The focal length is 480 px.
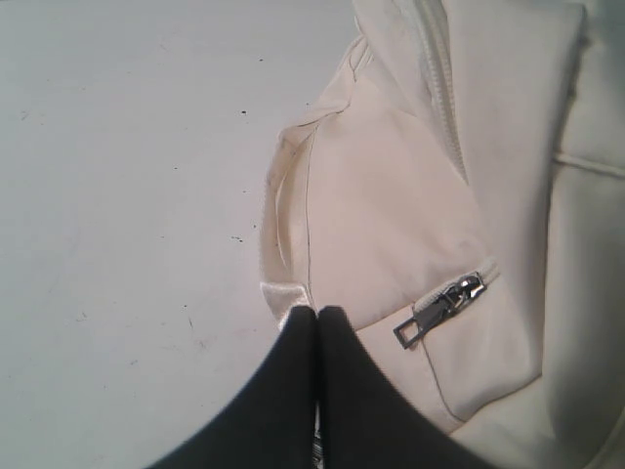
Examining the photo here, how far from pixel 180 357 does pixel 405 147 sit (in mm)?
169

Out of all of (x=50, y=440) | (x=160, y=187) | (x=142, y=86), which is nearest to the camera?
(x=50, y=440)

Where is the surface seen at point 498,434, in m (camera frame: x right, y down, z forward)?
(0.062, 0.074, 0.162)

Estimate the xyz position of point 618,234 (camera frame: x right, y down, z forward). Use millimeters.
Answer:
(76, 5, 119)

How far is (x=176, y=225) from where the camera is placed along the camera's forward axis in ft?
1.093

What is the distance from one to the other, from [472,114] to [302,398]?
0.315 feet

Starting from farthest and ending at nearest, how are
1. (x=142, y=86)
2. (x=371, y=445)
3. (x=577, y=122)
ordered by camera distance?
1. (x=142, y=86)
2. (x=577, y=122)
3. (x=371, y=445)

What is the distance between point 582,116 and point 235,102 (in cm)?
37.2

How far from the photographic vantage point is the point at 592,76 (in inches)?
4.64

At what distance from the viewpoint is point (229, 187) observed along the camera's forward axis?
0.364m

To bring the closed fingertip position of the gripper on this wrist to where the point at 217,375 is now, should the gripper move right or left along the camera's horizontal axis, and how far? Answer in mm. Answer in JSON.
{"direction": "left", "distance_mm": 51}

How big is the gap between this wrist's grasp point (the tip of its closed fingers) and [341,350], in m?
0.028

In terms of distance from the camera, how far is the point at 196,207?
34.7 cm

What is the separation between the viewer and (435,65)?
0.481ft

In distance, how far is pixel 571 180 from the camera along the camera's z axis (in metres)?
0.121

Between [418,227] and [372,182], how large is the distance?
47mm

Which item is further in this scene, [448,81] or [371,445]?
[448,81]

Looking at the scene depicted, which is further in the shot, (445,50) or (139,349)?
(139,349)

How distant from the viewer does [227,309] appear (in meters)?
0.283

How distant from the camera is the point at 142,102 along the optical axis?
0.453 m

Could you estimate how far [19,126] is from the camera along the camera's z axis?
16.51 inches

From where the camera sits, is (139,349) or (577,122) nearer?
(577,122)

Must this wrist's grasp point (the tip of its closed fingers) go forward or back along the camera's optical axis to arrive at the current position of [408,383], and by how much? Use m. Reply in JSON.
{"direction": "forward", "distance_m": 0.071}

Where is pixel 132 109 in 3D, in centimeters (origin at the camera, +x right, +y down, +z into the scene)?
(-16.4, -9.4, 44.3)

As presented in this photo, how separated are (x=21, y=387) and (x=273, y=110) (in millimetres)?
290

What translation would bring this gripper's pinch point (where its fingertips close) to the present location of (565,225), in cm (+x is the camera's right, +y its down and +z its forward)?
(6.3, -2.9, 0.4)

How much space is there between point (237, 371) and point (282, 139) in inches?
6.56
